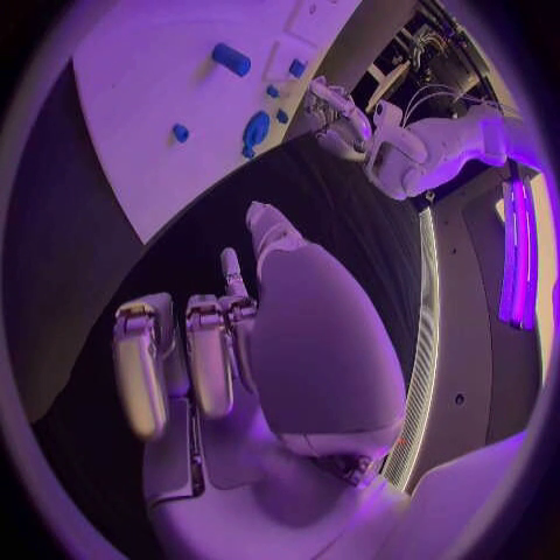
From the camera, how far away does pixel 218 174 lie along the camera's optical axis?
0.261 m

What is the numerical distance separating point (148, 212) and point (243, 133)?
185mm

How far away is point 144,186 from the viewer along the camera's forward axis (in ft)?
0.419

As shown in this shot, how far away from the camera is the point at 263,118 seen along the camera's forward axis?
0.215 m

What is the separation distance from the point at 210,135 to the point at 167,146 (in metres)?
0.070

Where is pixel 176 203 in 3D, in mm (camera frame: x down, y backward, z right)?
(-99, -212, -157)

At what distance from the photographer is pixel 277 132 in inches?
12.38

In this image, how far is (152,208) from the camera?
6.55 inches

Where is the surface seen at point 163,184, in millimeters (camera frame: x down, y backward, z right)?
(-98, -157, -142)

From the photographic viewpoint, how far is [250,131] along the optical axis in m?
0.220

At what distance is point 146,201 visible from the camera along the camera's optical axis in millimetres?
148

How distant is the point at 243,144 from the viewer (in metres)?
0.250

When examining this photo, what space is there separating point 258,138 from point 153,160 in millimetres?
192

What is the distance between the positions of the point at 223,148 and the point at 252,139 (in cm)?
6.0

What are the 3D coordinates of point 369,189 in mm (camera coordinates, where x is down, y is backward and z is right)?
(-702, -1263, 906)

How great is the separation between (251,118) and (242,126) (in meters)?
0.022

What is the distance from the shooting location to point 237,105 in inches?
6.38

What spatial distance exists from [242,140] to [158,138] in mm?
174
